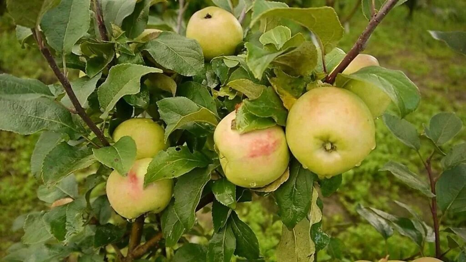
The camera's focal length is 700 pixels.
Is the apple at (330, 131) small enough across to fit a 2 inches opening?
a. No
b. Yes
a
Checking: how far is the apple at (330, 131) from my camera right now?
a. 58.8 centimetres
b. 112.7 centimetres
a
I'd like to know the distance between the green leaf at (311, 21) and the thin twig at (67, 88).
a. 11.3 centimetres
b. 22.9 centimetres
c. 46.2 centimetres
b
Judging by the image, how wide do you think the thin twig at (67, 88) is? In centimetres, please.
0.6 centimetres
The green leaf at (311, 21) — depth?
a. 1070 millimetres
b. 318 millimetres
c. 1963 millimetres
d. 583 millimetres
d
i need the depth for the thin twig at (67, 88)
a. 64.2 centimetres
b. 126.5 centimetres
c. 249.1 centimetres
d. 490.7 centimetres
a
